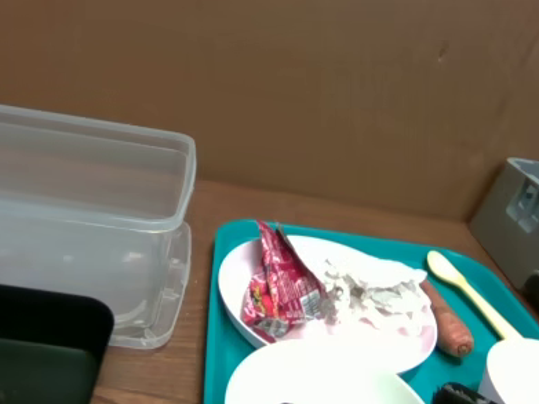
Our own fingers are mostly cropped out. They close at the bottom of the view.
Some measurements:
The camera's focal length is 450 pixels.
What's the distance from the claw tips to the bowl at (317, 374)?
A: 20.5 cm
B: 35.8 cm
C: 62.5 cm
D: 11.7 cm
A
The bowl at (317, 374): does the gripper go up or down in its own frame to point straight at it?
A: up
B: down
B
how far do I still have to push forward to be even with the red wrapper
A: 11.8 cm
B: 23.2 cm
B
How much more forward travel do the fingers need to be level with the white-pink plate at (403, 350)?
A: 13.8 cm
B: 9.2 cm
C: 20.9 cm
C
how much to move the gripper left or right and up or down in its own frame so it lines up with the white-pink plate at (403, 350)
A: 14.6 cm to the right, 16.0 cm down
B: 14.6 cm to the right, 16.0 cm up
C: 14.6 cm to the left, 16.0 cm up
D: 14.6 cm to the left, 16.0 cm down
A
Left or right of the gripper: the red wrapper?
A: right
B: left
A
